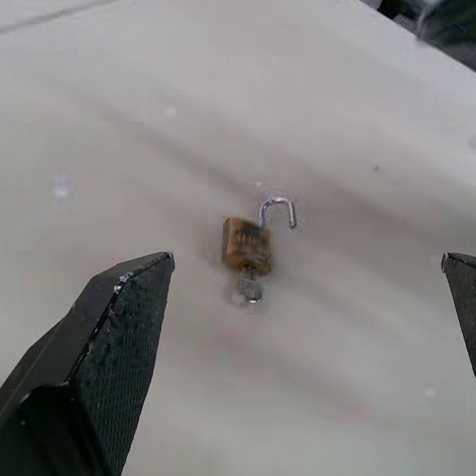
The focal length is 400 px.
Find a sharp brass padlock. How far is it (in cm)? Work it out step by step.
Position in the image: (246, 239)
Edges: (223, 229), (272, 252)
Size in the image = sqrt((272 - 223)**2 + (252 - 229)**2) = 54 px
Physical size ~ 2.4 cm
Distance = focal length * physical size / size in the image = 400 * 2.4 / 54 = 17.8 cm
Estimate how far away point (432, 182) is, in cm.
30.6
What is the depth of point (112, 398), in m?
0.07
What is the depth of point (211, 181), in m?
0.20
